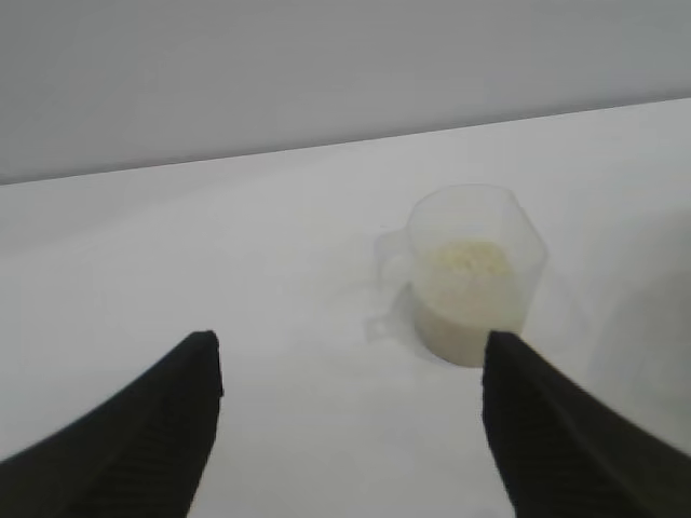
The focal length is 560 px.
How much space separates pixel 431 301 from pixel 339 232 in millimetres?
130

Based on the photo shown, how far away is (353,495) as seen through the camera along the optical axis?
0.856ft

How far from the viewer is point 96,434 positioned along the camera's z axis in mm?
79

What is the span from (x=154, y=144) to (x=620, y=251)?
1.211ft

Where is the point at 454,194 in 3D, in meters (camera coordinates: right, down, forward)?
(0.055, -0.027, 0.302)

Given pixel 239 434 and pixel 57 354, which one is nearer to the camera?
pixel 239 434

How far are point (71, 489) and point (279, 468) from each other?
8.83 inches

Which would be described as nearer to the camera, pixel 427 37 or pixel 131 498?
pixel 131 498

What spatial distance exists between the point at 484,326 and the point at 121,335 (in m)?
0.219

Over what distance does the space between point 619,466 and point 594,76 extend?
47.2cm

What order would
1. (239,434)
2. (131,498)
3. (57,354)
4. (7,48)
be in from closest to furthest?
(131,498)
(239,434)
(57,354)
(7,48)

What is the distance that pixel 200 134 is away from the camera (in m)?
0.472

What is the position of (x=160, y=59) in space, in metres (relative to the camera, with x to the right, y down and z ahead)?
(-0.145, -0.139, 0.422)

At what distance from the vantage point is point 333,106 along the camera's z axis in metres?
0.468

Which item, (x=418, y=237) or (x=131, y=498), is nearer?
(x=131, y=498)

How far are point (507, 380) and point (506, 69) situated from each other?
413 millimetres

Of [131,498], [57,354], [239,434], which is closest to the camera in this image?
[131,498]

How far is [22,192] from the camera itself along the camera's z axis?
1.537 ft

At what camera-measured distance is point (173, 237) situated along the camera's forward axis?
409 millimetres

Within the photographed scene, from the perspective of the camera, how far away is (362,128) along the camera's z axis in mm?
486

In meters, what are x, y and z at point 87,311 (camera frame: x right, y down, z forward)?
(-0.171, 0.043, 0.362)

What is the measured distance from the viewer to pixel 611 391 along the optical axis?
11.34 inches

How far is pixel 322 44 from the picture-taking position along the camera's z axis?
428 millimetres
